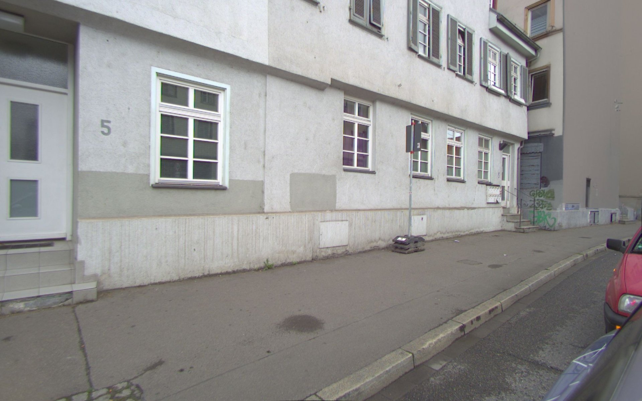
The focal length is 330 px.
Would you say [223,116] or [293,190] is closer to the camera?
[223,116]

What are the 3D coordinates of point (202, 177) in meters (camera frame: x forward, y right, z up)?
(5.44, -1.88, 0.30)

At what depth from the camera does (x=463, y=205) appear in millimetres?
10789

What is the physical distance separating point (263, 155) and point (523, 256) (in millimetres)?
6045

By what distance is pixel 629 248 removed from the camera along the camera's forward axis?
3.57 m

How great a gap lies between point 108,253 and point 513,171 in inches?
560

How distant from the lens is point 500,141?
1246 cm

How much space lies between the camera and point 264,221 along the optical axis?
586cm

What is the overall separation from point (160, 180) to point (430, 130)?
7.53 m

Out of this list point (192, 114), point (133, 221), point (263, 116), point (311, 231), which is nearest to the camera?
point (133, 221)

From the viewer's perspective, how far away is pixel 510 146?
1366cm

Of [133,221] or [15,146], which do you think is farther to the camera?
[15,146]

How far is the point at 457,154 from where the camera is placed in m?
10.7

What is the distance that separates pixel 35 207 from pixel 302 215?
4.10 metres

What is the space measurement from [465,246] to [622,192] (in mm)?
14179

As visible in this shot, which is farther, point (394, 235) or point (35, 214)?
point (394, 235)

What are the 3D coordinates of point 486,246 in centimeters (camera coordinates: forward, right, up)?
(870, 444, -125)

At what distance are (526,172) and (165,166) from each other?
14.7m

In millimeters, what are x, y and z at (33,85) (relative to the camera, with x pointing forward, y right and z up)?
(4688, -3999, 1516)

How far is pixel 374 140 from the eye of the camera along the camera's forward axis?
8.04 meters

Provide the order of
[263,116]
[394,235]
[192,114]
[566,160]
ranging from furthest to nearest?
[566,160]
[394,235]
[263,116]
[192,114]

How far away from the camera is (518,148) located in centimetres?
1351

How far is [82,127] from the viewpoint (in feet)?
14.3
